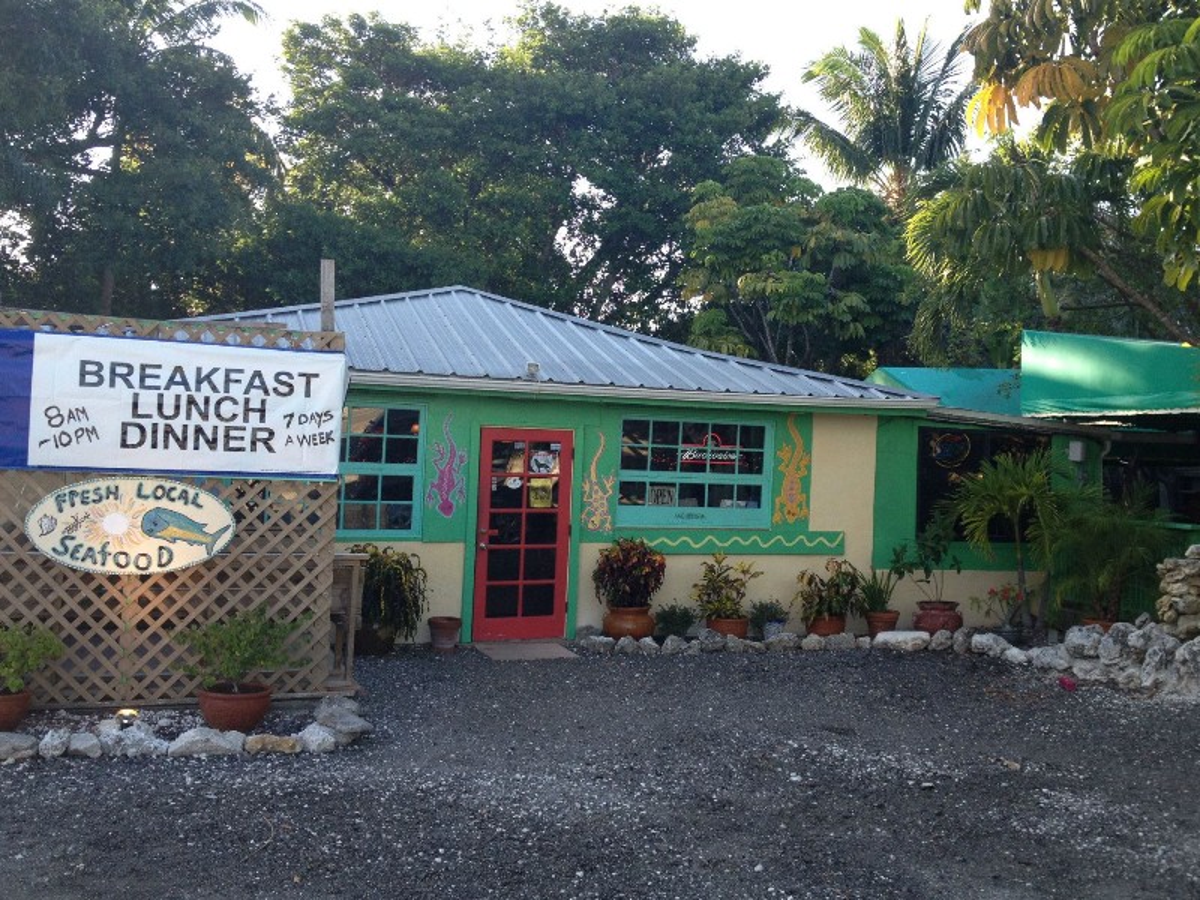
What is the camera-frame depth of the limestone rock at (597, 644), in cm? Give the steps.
Opposite edges: (578, 642), (616, 644)
True span across the view ≈ 33.6 cm
Apparent span = √((616 - 578)² + (644 - 642)²) = 38 px
Focal length ≈ 1150 px
Depth = focal length · true span / apparent span = 1150 · 33.6 / 38 = 1016.8 cm
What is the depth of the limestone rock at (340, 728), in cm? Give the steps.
Opposite edges: (320, 708), (354, 741)
True span across the view ≈ 28.1 cm
Apparent span = √((354 - 320)² + (741 - 708)²) = 47 px
Depth = focal length · true span / apparent span = 1150 · 28.1 / 47 = 687.6 cm
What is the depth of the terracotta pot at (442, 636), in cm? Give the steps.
Opposite edges: (444, 616), (444, 652)
True span across the view ≈ 32.8 cm
Apparent span = 652 - 616 = 36 px
Depth = focal length · true span / apparent span = 1150 · 32.8 / 36 = 1047.8 cm
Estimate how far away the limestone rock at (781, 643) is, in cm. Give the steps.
Opposite edges: (763, 643), (800, 640)
True span across the view ≈ 35.6 cm
Apparent span = √((800 - 763)² + (643 - 640)²) = 37 px
Depth = focal length · true span / apparent span = 1150 · 35.6 / 37 = 1106.5 cm
